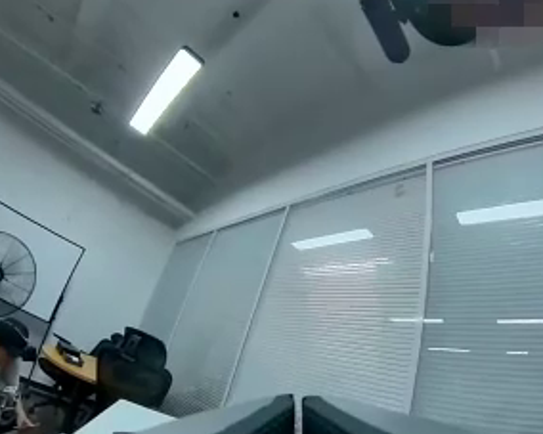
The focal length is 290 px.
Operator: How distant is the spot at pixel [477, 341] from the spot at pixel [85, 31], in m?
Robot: Approximately 5.012 m.
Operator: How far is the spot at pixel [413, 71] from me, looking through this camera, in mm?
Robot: Approximately 2223 mm.
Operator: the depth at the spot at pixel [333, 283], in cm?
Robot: Approximately 167.0 cm.
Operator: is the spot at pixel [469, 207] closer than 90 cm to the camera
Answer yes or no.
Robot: No.
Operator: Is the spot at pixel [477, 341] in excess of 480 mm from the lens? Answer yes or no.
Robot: Yes.
